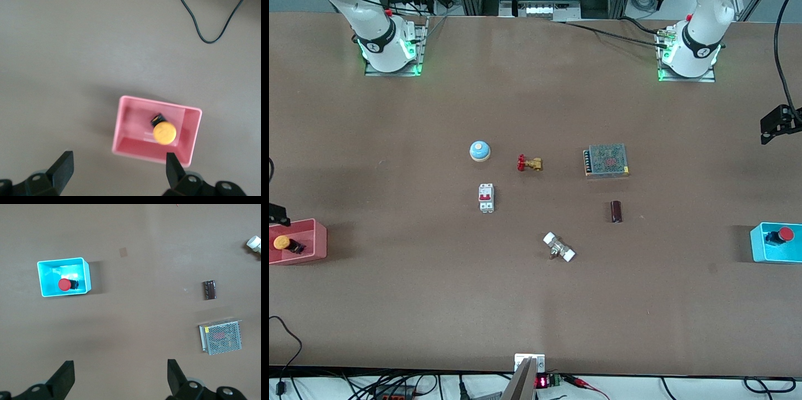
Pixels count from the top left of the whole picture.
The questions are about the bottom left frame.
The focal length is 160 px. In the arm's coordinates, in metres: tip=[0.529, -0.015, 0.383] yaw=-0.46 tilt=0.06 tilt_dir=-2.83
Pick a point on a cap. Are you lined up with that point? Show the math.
Cap: at (64, 284)
Where the gripper would land: (134, 306)
Error right in the picture ≈ -0.205 m
Error up in the picture ≈ 0.083 m
Picture right, in the arm's axes = (cos(yaw), sin(yaw)) = (cos(-0.46), sin(-0.46)) = (0.896, -0.444)
Picture up, in the arm's axes = (-sin(yaw), cos(yaw)) = (0.444, 0.896)
Move = error right * picture right + error up * picture up = -0.205 * (0.896, -0.444) + 0.083 * (0.444, 0.896) = (-0.147, 0.165) m
New position = tip + move = (0.529, -0.015) + (-0.147, 0.165) = (0.382, 0.150) m
Distance to move = sqrt((-0.147)^2 + 0.165^2) = 0.221 m
Lined up (within 0.02 m)? 0.221 >= 0.02, so no
